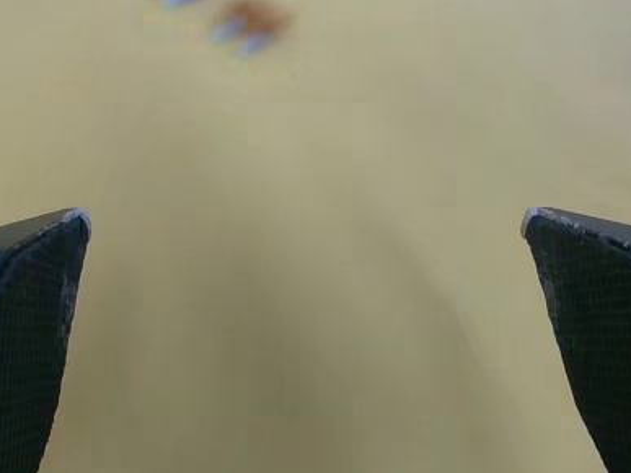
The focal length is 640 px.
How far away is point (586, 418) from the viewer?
9.3cm

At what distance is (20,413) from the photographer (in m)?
0.074

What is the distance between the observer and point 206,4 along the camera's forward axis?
0.204m

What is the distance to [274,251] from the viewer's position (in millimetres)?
149

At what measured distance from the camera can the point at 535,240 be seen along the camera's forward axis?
107 mm

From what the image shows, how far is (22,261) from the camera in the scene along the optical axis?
73 millimetres

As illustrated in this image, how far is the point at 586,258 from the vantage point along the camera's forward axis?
0.091 m
